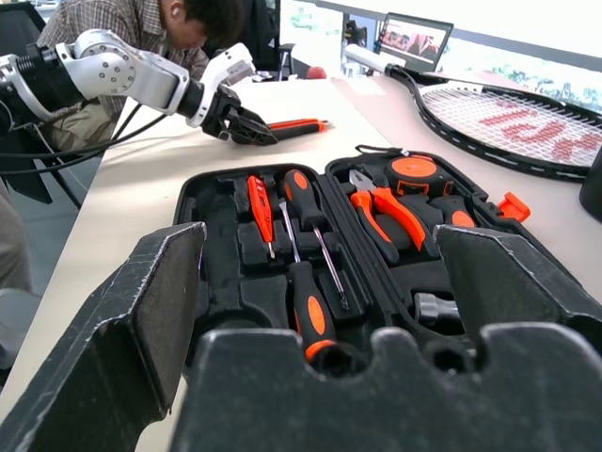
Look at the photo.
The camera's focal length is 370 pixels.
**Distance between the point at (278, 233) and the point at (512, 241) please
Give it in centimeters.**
around 25.5 cm

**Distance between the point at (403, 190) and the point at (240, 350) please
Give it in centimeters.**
around 35.3 cm

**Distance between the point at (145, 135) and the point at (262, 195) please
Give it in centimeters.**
around 26.8 cm

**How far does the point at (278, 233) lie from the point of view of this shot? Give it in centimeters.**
around 32.2 cm

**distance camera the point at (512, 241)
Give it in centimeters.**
around 7.4 cm

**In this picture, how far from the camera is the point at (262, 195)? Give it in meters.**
around 0.369 m

